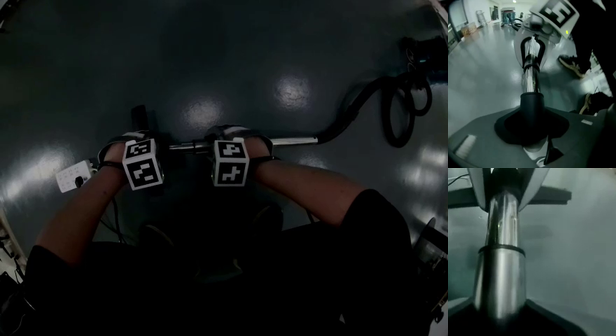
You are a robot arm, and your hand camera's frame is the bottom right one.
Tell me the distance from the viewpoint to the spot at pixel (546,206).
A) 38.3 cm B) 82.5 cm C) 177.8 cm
A) 38.3 cm
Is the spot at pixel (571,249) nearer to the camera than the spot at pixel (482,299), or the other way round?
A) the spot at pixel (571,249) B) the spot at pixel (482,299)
B) the spot at pixel (482,299)
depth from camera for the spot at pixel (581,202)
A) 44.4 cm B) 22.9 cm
A) 44.4 cm
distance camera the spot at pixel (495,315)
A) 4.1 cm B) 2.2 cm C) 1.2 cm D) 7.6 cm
D) 7.6 cm
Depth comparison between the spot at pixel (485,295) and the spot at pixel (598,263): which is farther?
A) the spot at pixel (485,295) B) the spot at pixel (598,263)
B) the spot at pixel (598,263)
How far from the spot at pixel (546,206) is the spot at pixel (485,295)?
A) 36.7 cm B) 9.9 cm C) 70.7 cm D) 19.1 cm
A) 36.7 cm
